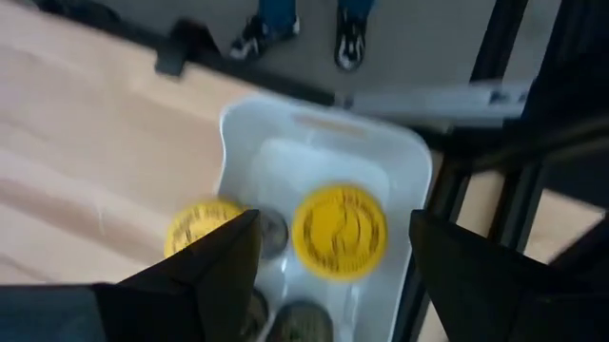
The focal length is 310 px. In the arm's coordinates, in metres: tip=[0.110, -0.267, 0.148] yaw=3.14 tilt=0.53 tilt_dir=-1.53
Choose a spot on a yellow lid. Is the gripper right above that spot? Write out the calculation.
Yellow lid: pixel (339, 226)
Spot straight below the gripper: (329, 228)
Gap right in the picture ≈ 0.005 m
Gap up in the picture ≈ 0.001 m
Picture right, in the arm's axes = (cos(yaw), sin(yaw)) = (cos(3.14), sin(3.14)) = (-1.000, 0.002)
Picture up, in the arm's axes = (-sin(yaw), cos(yaw)) = (-0.002, -1.000)
Move = gap right × picture right + gap up × picture up = 0.005 × (-1.000, 0.002) + 0.001 × (-0.002, -1.000) = (-0.005, -0.001) m
New position = tip + move = (0.110, -0.267) + (-0.005, -0.001) = (0.105, -0.268) m
Distance to move = √((-0.005)² + (-0.001)²) = 0.005 m
Lined up (within 0.02 m)? 0.005 < 0.02, so yes
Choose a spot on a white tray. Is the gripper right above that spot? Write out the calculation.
White tray: pixel (301, 146)
Spot straight below the gripper: (329, 228)
Gap right in the picture ≈ -0.019 m
Gap up in the picture ≈ 0.072 m
Picture right, in the arm's axes = (cos(yaw), sin(yaw)) = (cos(3.14), sin(3.14)) = (-1.000, 0.002)
Picture up, in the arm's axes = (-sin(yaw), cos(yaw)) = (-0.002, -1.000)
Move = gap right × picture right + gap up × picture up = -0.019 × (-1.000, 0.002) + 0.072 × (-0.002, -1.000) = (0.019, -0.072) m
New position = tip + move = (0.110, -0.267) + (0.019, -0.072) = (0.129, -0.339) m
Distance to move = √(0.019² + (-0.072)²) = 0.074 m
Lined up (within 0.02 m)? 0.074 ≥ 0.02, so no
